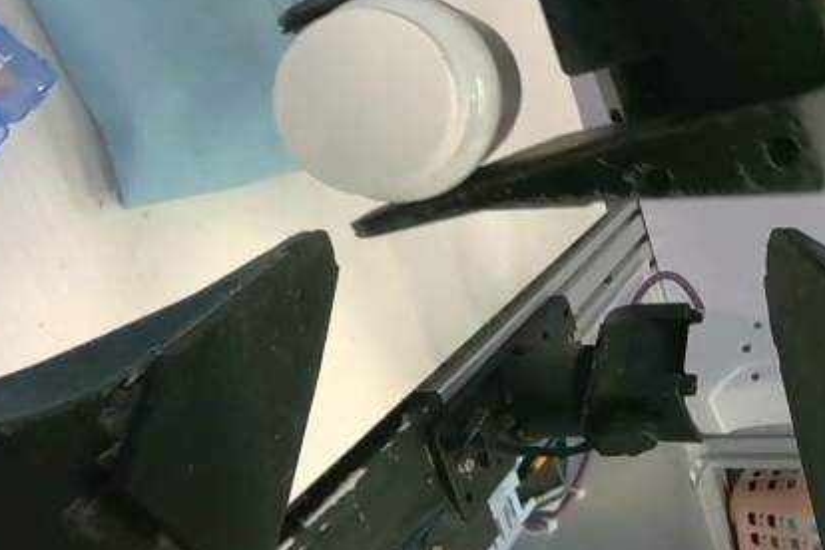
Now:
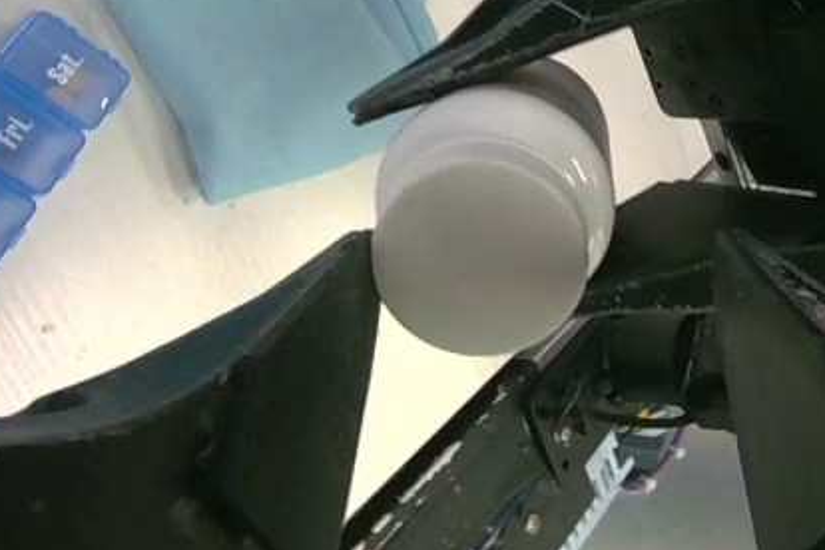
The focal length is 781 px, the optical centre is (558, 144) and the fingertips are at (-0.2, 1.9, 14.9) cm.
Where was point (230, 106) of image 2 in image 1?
[153, 111]
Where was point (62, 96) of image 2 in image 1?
out of view
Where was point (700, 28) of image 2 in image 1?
out of view
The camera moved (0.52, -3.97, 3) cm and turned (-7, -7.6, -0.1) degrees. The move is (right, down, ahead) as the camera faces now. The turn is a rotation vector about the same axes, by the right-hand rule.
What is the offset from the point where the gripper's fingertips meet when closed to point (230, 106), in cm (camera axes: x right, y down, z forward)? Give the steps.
Match in image 1: (153, 111)
Lens distortion: small
Corrected for the turn = (153, 111) rotated by (7, 7.6, 0.1) degrees = (273, 18)
Disparity in y = 18 - 106 = -88 px
Pixels from centre = 18 - 144 = -126 px
Depth = (focal length * move down - pixels from centre * move ahead) / disparity = (781 * (-3.97) - (-126) * 3) / (-88) = (-3100.57 - (-378)) / (-88) = -2722.57 / (-88) = 30.9 cm
Right of the camera = (x - centre x) * depth / focal length = (230 - 558) * 30.9 / 781 = -13.0 cm
Down from the camera = (y - centre y) * depth / focal length = (106 - 144) * 30.9 / 781 = -1.5 cm
From the fingertips = (right, down, depth) - fingertips = (-13.0, -1.5, 30.9) - (-0.2, 1.9, 14.9) = (-12.8, -3.4, 16.0) cm
Between the fingers? no
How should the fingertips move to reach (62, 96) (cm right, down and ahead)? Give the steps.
Match in image 1: out of view, so can't triangulate
Estimated depth: about 27.0 cm
Right of the camera: about -17.4 cm
Down from the camera: about -1.7 cm
From the fingertips = (right, down, depth) - fingertips = (-17.4, -1.7, 27.0) - (-0.2, 1.9, 14.9) = (-17.2, -3.6, 12.1) cm
Between the fingers? no
